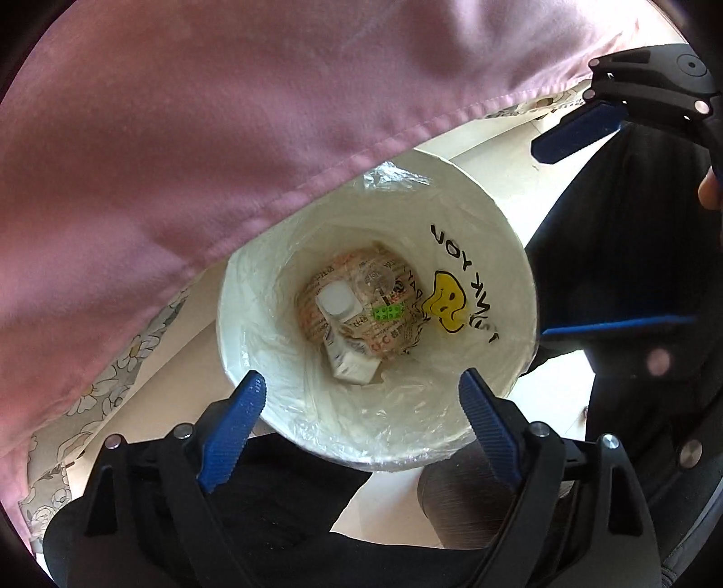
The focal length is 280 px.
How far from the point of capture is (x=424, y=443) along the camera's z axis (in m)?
0.187

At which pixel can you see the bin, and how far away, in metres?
[506, 235], 0.212 metres

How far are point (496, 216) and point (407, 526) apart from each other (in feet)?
2.010

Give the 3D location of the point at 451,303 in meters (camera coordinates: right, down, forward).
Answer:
(0.109, 0.003, 0.337)

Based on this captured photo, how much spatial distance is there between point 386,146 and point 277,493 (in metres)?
0.231

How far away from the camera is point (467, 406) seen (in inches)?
4.14

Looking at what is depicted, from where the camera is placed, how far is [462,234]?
0.873 feet

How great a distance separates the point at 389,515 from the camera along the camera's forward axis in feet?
1.476

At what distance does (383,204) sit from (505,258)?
13.9 cm

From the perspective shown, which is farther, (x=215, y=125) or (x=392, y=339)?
(x=392, y=339)

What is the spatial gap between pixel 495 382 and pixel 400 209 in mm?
206

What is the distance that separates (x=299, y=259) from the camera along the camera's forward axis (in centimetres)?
31.6

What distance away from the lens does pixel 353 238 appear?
1.257ft

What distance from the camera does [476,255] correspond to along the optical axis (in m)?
0.266

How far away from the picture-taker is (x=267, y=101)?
4.0 cm

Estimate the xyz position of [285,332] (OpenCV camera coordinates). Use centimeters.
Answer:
(-9.3, 3.7, 31.5)

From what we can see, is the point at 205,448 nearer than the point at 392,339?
Yes

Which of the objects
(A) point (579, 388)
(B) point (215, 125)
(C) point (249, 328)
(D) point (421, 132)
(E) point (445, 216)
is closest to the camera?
(B) point (215, 125)
